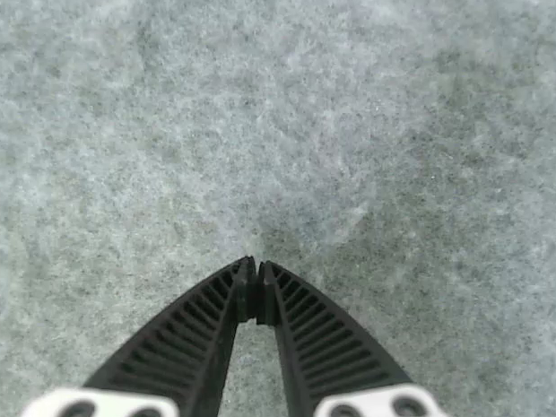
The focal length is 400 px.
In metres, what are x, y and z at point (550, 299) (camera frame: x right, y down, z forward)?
(0.089, 0.030, 0.131)

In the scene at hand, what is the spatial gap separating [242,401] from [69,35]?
0.140 m

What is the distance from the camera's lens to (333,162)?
0.139m

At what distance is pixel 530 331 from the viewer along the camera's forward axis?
13.0 cm

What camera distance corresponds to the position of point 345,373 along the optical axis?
82 millimetres

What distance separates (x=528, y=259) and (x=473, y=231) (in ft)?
0.066

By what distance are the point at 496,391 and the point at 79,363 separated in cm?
13.6

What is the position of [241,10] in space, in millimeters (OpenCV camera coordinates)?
(-13, -71, 145)

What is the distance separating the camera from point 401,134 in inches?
5.47

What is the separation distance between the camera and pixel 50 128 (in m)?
0.144

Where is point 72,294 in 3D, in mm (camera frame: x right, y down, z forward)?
(-69, 29, 138)

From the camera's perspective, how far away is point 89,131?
0.143m

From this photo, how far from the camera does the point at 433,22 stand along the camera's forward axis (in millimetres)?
142

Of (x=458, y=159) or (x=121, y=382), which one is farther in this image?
(x=458, y=159)

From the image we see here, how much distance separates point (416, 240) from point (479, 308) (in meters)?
0.029

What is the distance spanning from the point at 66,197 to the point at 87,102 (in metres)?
0.034

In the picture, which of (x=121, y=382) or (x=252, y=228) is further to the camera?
(x=252, y=228)

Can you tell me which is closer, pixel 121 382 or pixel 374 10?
pixel 121 382

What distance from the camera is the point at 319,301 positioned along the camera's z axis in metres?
0.103

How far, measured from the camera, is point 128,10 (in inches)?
5.80

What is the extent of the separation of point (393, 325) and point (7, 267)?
0.428ft
